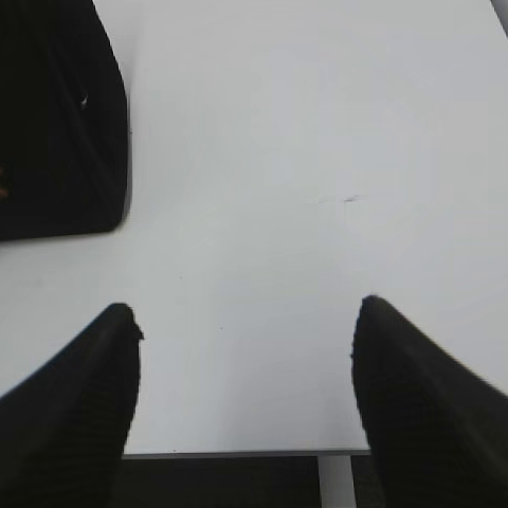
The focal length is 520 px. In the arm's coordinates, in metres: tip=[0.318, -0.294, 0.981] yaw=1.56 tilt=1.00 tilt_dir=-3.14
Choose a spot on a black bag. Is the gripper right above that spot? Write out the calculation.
Black bag: at (40, 95)
Where the gripper would land: (252, 480)
Gap right in the image: about -0.113 m
Gap up in the image: about 0.178 m
Image right, in the arm's axes = (cos(yaw), sin(yaw)) = (cos(1.56), sin(1.56)) = (0.011, 1.000)
Image up, in the arm's axes = (-sin(yaw), cos(yaw)) = (-1.000, 0.011)
Move = gap right * image right + gap up * image up = -0.113 * (0.011, 1.000) + 0.178 * (-1.000, 0.011) = (-0.179, -0.111) m
Target = tip + move = (0.318, -0.294) + (-0.179, -0.111) = (0.139, -0.405) m
Length of the move = sqrt((-0.179)^2 + (-0.111)^2) = 0.211 m
Lined up (within 0.02 m)? 0.211 >= 0.02, so no
